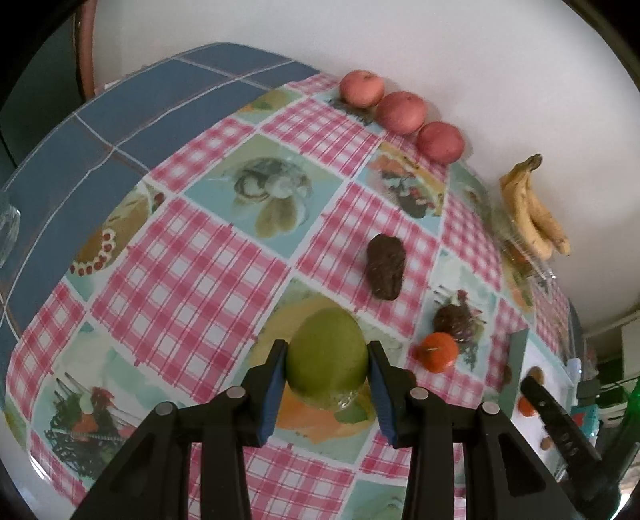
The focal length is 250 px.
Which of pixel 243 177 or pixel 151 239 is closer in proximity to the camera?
pixel 151 239

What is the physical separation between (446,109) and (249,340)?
46.3cm

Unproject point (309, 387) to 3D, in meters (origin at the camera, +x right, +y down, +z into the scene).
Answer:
(-0.006, 0.044, 0.096)

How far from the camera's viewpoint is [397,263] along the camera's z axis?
19.4cm

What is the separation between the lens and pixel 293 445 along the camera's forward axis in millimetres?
145

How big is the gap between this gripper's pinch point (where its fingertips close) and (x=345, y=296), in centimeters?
7.3

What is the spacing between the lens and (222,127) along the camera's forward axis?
0.217 metres

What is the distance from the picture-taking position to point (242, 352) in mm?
157

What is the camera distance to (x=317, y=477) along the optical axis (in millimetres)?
140

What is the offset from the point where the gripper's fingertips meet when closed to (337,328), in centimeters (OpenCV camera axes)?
(0.6, -1.4, -2.2)

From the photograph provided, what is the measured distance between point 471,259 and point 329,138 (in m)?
0.229

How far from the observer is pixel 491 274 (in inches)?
10.81

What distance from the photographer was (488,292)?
263 mm

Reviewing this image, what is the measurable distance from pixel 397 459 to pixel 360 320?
0.423 ft

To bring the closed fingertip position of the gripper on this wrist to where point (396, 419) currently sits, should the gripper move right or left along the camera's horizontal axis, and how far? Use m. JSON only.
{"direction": "right", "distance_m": 0.022}

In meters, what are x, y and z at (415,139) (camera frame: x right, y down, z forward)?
(0.152, -0.238, 0.344)

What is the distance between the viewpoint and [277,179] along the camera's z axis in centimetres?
21.5

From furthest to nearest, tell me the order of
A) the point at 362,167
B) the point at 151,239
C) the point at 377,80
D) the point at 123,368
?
the point at 377,80, the point at 362,167, the point at 151,239, the point at 123,368

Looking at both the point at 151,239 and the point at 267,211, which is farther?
the point at 267,211

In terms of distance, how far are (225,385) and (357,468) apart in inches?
4.72

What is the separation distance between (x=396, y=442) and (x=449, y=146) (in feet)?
1.246

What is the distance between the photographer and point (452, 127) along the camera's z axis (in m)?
0.288

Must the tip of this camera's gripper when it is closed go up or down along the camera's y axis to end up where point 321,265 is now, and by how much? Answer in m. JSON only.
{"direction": "up", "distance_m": 0.047}

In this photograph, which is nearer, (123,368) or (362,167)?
(123,368)

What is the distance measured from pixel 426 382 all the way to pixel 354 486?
0.369 ft

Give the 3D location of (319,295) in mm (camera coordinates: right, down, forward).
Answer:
(-4, 11, 190)

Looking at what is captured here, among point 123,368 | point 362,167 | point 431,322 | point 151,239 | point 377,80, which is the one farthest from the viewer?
point 377,80
